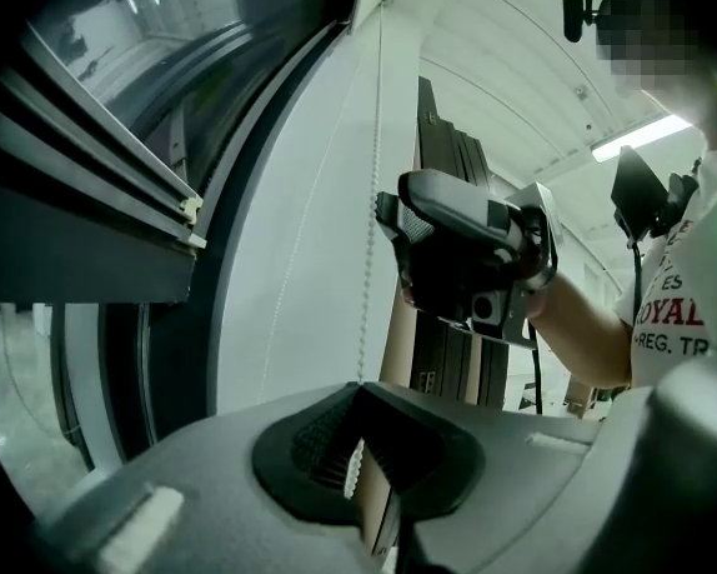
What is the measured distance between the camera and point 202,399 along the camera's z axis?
0.194 m

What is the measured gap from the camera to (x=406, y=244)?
0.142 m

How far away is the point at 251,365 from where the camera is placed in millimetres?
232

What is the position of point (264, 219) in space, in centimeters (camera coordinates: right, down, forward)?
(-13.7, -10.0, 25.1)

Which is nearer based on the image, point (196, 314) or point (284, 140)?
point (196, 314)

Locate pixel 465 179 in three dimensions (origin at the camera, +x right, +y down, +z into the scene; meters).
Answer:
(0.355, -0.361, 0.537)

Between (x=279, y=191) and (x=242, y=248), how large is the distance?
0.100 m

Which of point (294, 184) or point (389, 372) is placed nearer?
point (294, 184)

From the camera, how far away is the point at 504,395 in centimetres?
49.8

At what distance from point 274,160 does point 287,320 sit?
25.5 cm

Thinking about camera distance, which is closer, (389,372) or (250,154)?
(250,154)

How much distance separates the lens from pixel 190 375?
194 mm

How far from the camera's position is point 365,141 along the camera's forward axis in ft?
0.946

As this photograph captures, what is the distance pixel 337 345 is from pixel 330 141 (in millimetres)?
333

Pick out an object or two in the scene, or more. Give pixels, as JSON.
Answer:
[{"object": "bead chain", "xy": [372, 225]}]

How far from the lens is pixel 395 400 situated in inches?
3.24

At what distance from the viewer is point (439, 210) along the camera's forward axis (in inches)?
4.05

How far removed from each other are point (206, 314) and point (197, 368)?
78mm
